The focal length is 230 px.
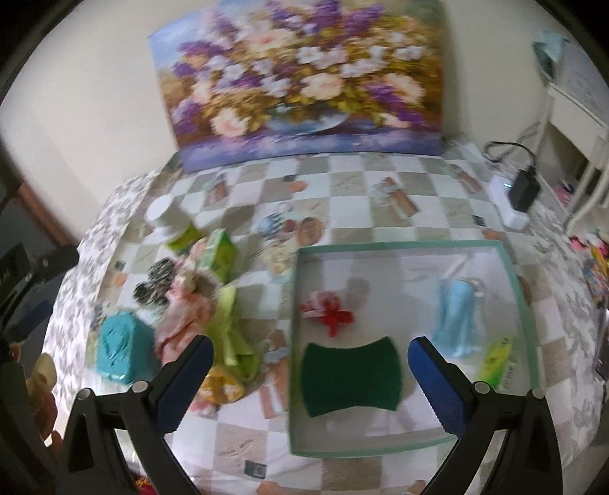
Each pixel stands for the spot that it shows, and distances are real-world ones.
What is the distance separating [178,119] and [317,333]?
53.0 cm

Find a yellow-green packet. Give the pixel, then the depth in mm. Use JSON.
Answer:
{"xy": [495, 360], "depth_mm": 179}

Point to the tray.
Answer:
(518,289)

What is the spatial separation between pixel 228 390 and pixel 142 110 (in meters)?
0.71

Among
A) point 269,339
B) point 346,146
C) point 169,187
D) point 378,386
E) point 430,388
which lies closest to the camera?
point 430,388

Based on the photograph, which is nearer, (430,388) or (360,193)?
(430,388)

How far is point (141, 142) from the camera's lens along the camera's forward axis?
49.4 centimetres

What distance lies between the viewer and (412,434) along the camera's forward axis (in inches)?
7.15

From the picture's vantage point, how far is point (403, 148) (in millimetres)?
413

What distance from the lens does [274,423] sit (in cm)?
21.1

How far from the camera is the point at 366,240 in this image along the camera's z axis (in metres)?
0.32

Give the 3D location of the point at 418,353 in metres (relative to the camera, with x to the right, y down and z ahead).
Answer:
(0.049, 0.038, 0.091)

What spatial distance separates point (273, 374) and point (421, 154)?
19.31 inches

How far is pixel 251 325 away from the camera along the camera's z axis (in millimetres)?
276

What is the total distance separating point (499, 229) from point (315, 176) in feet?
1.14

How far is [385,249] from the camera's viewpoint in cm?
28.2

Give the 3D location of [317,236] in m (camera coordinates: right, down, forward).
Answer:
(0.012, -0.045, 0.331)

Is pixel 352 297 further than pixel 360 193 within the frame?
No

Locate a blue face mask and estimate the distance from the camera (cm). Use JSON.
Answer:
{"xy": [457, 320], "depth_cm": 21.0}

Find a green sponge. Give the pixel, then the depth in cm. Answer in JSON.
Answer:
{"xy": [352, 375], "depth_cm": 20.0}

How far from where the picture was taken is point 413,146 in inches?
15.94
